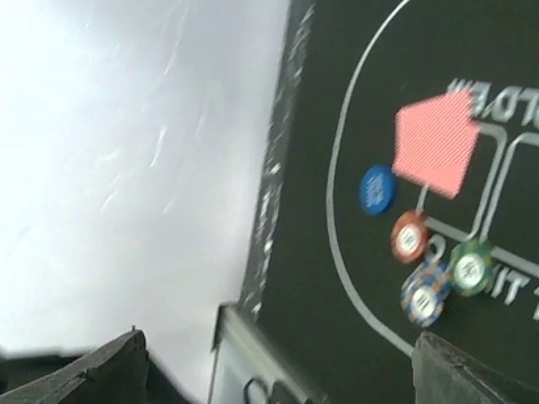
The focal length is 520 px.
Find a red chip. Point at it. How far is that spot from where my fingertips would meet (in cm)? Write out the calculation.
Where the fingertips would meet: at (277, 342), depth ≈ 14.9 cm
Red chip: at (408, 239), depth ≈ 48.4 cm
Forward = object depth - fingertip depth = 48.4 - 14.9 = 33.5 cm
Right of the fingertips ≈ 12.0 cm
Down from the fingertips ≈ -5.2 cm
Straight-line distance = √(forward² + right² + down²) = √(33.5² + 12.0² + (-5.2)²) = 36.0 cm
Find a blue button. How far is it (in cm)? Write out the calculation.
Position in the image: (379, 184)
Edge pixels: (378, 165), (378, 213)
Apparent size = 213 - 165 = 48 px
Actual size ≈ 4.9 cm
Distance = focal length · actual size / apparent size = 520 · 4.9 / 48 = 53.1 cm
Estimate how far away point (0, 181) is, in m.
0.661
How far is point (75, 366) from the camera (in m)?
0.109
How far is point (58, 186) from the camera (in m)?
0.696
